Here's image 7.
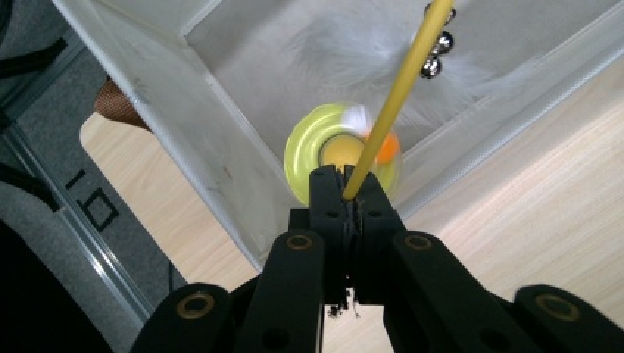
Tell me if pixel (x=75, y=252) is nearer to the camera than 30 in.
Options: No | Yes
No
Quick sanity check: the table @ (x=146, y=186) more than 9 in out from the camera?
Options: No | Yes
Yes
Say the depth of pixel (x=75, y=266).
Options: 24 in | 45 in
45 in
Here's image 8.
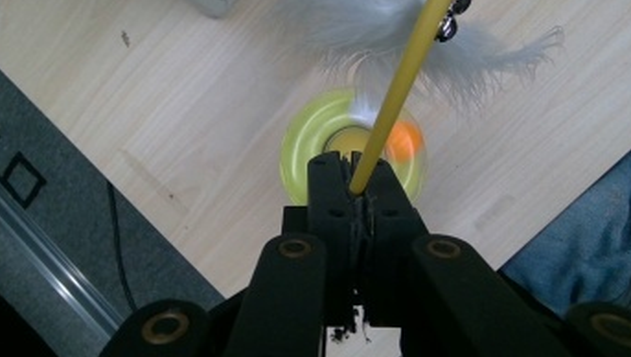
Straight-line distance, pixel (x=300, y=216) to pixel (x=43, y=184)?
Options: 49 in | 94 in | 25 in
49 in
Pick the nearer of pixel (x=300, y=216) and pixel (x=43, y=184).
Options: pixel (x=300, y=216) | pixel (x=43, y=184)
pixel (x=300, y=216)
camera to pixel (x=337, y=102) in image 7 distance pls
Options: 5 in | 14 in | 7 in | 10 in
14 in
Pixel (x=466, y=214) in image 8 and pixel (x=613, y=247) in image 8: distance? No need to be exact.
5 in
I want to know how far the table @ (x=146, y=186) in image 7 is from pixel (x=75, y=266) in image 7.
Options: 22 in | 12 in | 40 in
40 in
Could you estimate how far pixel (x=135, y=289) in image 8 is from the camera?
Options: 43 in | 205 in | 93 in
43 in
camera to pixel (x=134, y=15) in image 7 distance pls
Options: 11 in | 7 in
11 in
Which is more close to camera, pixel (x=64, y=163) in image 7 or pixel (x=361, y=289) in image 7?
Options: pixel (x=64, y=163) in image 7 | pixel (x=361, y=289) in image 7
pixel (x=361, y=289) in image 7
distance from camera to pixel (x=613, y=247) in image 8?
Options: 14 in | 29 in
14 in
